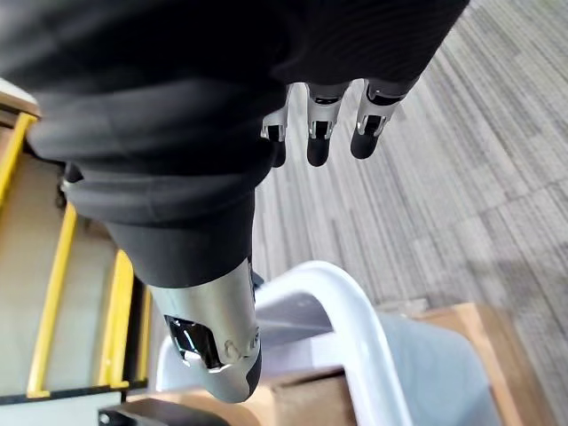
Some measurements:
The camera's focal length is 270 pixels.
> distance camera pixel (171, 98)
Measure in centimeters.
4.8 cm
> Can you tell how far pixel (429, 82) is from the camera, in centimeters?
69.0 cm
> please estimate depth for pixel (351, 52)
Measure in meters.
0.064 m
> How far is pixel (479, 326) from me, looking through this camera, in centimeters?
42.6 cm
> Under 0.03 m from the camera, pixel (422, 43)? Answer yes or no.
No
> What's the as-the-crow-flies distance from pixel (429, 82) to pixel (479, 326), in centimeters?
58.9 cm
